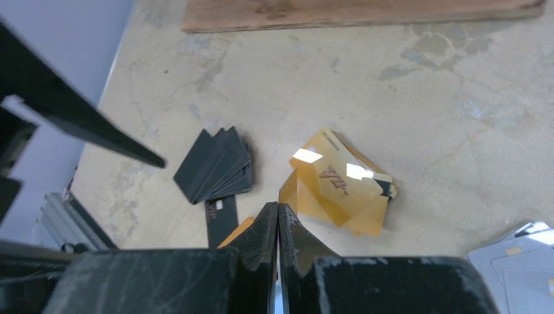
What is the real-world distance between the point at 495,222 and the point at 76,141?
2.467 ft

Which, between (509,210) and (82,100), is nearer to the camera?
(82,100)

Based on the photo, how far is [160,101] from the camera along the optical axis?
18.36 inches

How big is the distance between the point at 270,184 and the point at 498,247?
21.4 centimetres

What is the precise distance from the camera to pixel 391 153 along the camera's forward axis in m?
0.263

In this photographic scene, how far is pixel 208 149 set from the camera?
359 millimetres

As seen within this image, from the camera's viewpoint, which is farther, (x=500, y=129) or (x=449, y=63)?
(x=449, y=63)

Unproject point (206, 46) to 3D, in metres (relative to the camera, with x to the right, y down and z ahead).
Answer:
(-0.115, -0.173, 0.426)

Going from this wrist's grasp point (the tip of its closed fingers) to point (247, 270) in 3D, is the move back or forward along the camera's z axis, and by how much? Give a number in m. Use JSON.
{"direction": "back", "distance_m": 0.108}

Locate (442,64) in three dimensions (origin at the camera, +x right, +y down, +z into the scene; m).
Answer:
(0.143, -0.086, 0.251)

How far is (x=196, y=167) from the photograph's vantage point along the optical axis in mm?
365

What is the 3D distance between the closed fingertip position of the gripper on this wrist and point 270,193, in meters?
0.179

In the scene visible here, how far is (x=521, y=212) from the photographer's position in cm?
20.8

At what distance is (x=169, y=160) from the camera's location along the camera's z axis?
43.0 cm

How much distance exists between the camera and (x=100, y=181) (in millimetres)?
529

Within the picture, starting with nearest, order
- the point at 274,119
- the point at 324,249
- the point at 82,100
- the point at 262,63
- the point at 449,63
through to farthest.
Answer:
the point at 324,249 → the point at 82,100 → the point at 449,63 → the point at 274,119 → the point at 262,63

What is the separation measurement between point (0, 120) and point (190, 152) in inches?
8.28

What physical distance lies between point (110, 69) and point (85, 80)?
57 mm

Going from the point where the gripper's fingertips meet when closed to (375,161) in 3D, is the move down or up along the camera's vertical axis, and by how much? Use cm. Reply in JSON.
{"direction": "up", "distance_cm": 2.6}

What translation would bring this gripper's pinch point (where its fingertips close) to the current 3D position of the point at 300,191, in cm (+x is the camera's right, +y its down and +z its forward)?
(2.0, 0.4, 13.5)

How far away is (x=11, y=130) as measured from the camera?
176 millimetres

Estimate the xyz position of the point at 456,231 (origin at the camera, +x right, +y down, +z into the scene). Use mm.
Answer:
(141, 57, 227)

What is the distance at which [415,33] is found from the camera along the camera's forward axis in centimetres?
26.6

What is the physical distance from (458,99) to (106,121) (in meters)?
0.269

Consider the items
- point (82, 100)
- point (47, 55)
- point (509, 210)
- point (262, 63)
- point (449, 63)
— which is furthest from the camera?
point (47, 55)

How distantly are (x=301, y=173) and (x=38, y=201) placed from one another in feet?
2.132
